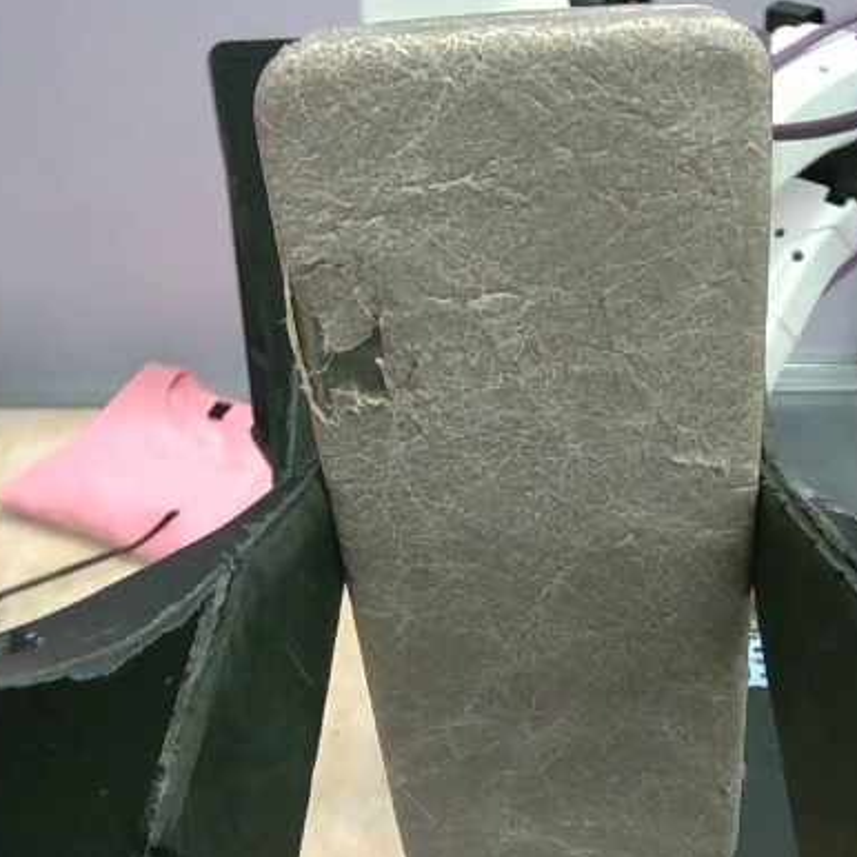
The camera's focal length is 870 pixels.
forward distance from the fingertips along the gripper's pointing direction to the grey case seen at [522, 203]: 0.2 inches.
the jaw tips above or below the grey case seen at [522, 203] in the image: Below.
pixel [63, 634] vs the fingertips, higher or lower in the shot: Lower.
